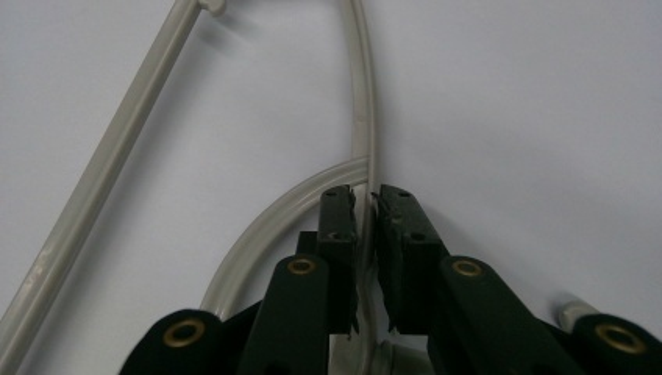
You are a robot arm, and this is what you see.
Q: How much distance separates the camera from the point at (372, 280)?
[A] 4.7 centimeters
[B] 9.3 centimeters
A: [B]
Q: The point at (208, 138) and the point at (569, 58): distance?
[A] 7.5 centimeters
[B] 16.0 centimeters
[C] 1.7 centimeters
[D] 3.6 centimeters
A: [B]
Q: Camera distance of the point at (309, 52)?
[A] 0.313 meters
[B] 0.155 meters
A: [B]
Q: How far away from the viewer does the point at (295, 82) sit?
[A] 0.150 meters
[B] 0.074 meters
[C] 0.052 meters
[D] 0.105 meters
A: [A]
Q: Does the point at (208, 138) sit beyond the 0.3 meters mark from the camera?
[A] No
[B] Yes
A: [A]
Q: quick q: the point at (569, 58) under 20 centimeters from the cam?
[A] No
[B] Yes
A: [B]
